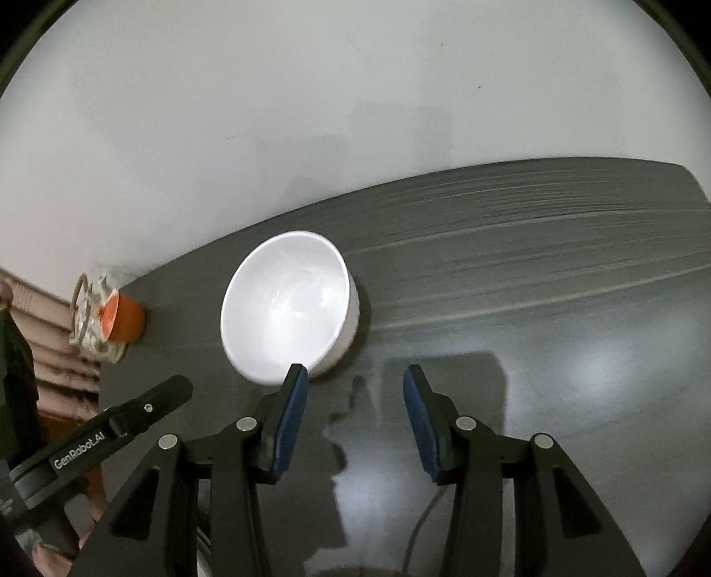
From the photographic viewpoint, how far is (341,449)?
7.69 inches

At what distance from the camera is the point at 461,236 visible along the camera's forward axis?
0.218m

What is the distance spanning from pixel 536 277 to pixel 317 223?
214mm

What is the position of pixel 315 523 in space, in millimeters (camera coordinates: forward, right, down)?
(177, -33, 194)

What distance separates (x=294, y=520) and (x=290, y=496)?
0.026 meters

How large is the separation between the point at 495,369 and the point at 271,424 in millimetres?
160

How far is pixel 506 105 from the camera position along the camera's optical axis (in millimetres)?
164

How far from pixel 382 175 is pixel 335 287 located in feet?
0.413

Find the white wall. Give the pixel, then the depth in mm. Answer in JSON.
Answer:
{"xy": [311, 111], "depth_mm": 188}

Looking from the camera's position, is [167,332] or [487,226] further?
[167,332]

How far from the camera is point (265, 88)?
0.162 meters

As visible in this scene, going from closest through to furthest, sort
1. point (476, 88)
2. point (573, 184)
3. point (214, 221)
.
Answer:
point (476, 88)
point (573, 184)
point (214, 221)

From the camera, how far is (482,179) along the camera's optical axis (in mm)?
227

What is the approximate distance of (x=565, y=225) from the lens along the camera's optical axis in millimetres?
181

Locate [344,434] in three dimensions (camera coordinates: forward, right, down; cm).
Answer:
(19.9, -0.7, 10.8)

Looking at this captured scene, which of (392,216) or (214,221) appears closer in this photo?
(392,216)

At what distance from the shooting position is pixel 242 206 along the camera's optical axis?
0.292 m

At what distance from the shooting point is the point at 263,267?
0.220m
